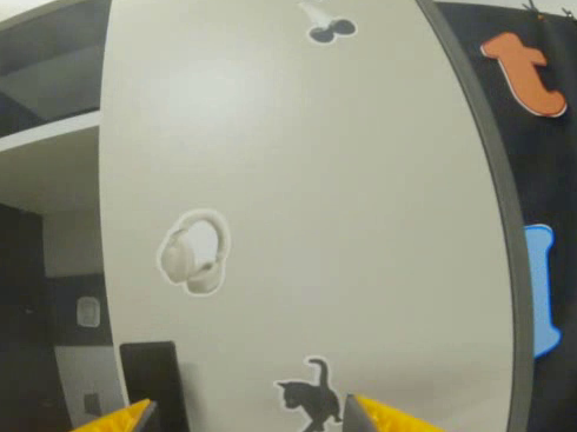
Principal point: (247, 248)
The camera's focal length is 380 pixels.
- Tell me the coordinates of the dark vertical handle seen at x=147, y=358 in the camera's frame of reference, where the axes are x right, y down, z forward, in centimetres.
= (-4.8, 6.1, 17.2)
